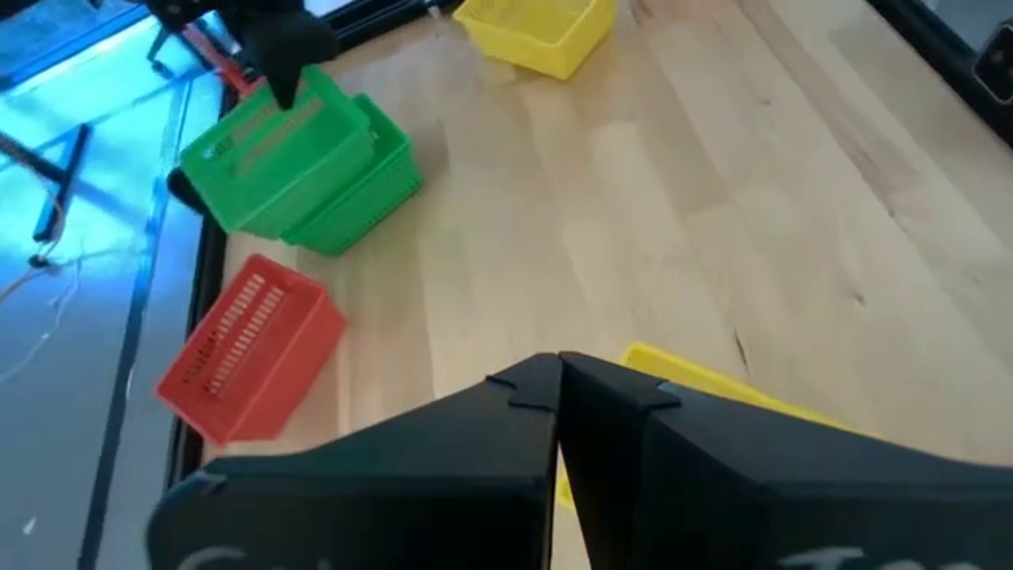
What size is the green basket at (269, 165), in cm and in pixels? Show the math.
Real size ≈ 16.4 cm
Edges: (212, 211), (349, 98)
Apparent size = √((349 - 212)² + (211 - 98)²) = 178 px
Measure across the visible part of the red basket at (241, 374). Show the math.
Real size ≈ 12.3 cm
Edges: (201, 320), (306, 390)
Apparent size = √((306 - 201)² + (390 - 320)²) = 126 px
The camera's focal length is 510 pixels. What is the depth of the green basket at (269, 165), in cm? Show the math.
Depth = focal length · real size / apparent size = 510 · 16.4 / 178 = 47.0 cm
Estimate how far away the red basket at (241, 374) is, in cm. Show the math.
Depth = focal length · real size / apparent size = 510 · 12.3 / 126 = 49.8 cm
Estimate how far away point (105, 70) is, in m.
3.330
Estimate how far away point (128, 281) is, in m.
2.182
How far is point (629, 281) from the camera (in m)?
0.422
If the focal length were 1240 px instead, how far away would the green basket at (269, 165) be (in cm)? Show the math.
Depth = focal length · real size / apparent size = 1240 · 16.4 / 178 = 114.2 cm
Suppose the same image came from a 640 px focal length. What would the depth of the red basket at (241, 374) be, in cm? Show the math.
Depth = focal length · real size / apparent size = 640 · 12.3 / 126 = 62.5 cm
